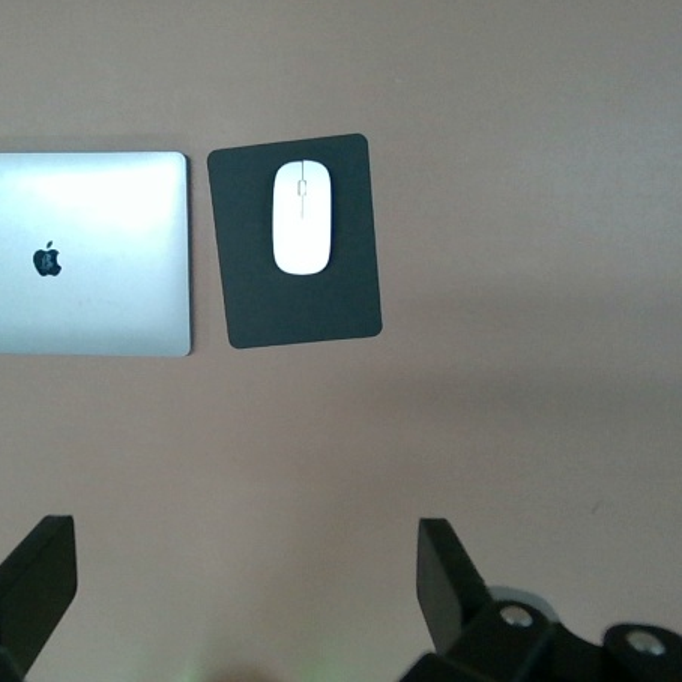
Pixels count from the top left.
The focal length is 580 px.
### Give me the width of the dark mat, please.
16.4 cm wide.

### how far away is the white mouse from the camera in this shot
Maybe 58.3 cm.

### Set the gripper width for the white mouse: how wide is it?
About 5.9 cm across.

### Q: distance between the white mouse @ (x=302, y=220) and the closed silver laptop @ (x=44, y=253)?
I'd say 27.5 cm.

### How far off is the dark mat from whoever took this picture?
62.0 cm from the camera.

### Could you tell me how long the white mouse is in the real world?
It measures roughly 11.4 cm.

